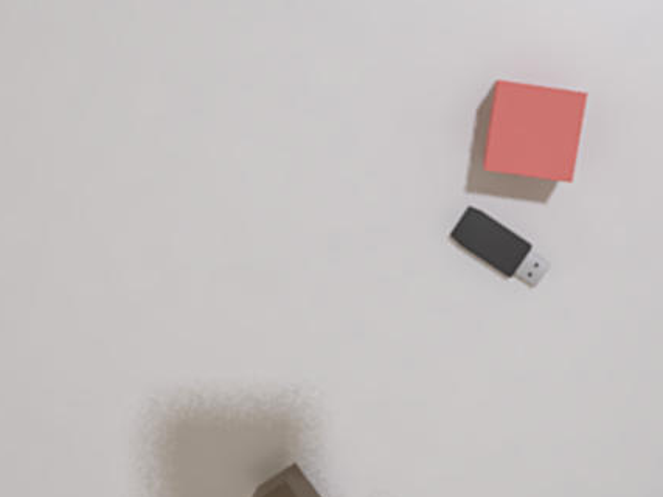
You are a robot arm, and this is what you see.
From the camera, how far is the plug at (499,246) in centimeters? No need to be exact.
39
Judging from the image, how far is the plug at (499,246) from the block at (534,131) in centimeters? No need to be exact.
6
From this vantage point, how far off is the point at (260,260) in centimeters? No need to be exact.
42
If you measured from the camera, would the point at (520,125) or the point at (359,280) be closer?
point at (520,125)
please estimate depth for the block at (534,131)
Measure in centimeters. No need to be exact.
35
